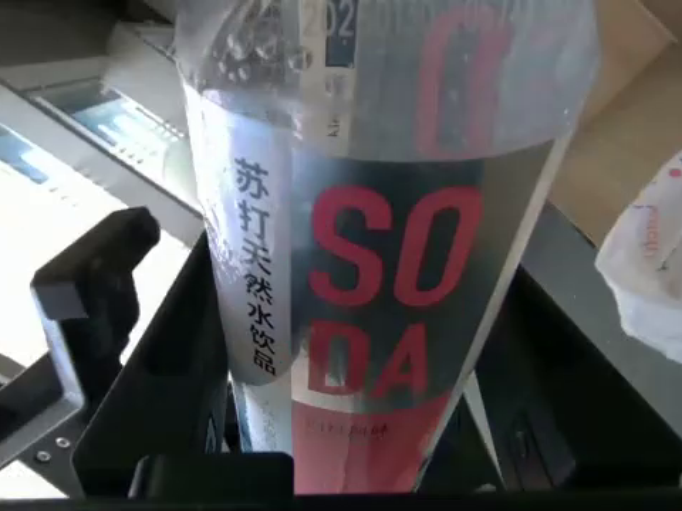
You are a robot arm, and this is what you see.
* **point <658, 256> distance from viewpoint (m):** 0.579
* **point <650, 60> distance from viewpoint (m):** 0.900
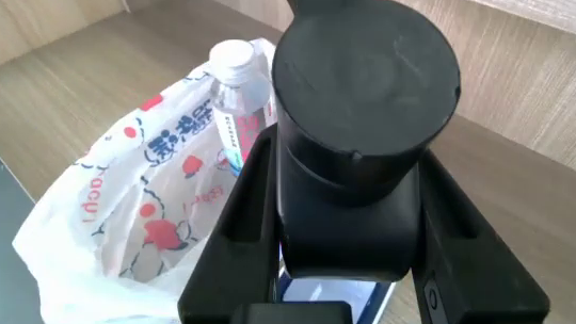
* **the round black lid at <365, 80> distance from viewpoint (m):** 0.060
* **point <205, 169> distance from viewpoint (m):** 0.460
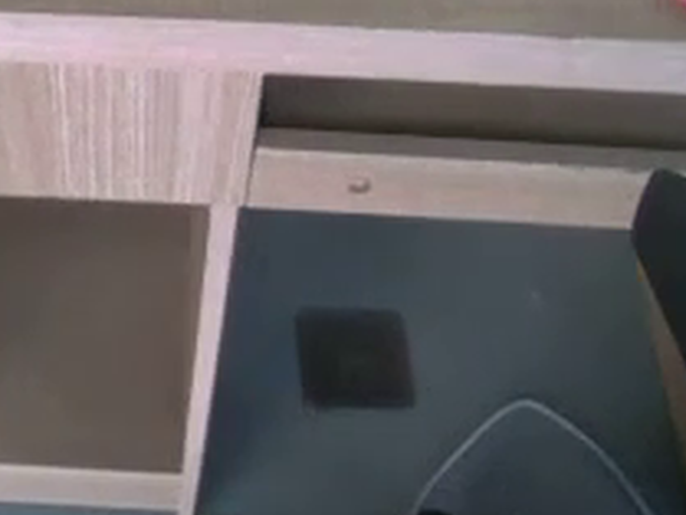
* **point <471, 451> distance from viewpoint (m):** 1.169
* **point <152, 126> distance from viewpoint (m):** 0.521
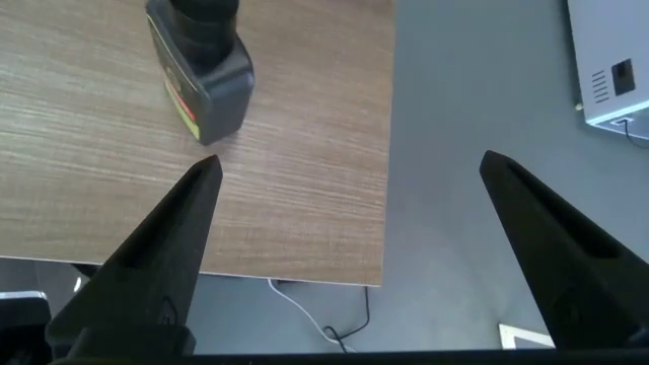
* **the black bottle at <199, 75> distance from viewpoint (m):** 0.177
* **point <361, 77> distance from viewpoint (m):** 0.342
